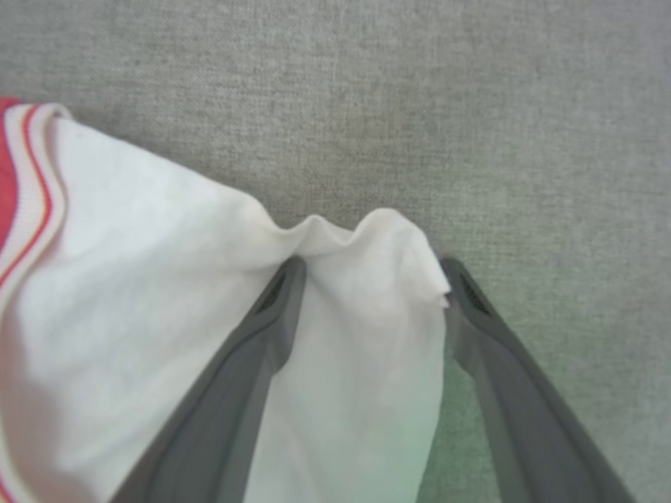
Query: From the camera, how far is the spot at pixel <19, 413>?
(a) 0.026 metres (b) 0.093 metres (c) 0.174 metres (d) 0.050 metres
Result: b
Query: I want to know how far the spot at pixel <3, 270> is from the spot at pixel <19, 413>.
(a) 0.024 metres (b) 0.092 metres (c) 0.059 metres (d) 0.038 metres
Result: d
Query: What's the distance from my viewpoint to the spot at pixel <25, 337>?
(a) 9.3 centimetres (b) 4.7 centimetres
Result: a
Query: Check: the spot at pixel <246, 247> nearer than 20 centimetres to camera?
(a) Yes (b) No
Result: a
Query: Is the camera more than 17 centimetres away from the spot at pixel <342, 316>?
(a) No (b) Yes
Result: a
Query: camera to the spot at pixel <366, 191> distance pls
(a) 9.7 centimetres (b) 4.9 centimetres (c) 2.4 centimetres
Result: a
